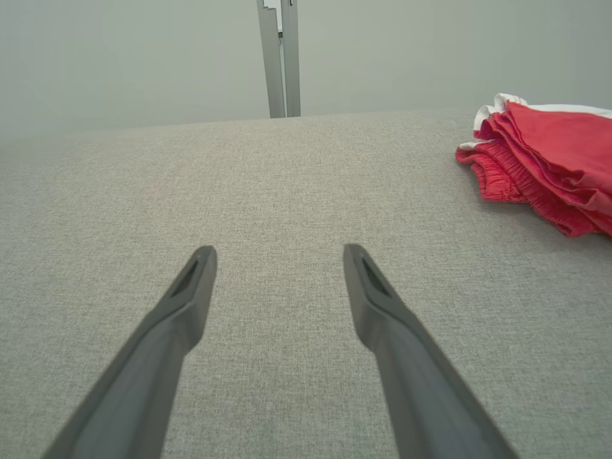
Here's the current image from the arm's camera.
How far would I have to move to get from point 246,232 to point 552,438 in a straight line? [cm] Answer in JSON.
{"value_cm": 22.8}
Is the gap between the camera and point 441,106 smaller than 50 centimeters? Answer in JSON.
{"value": false}
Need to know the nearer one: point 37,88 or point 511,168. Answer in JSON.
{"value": "point 511,168"}
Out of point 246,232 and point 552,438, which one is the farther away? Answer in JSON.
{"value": "point 246,232"}
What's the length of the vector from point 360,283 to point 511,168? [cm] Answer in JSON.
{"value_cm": 24.2}
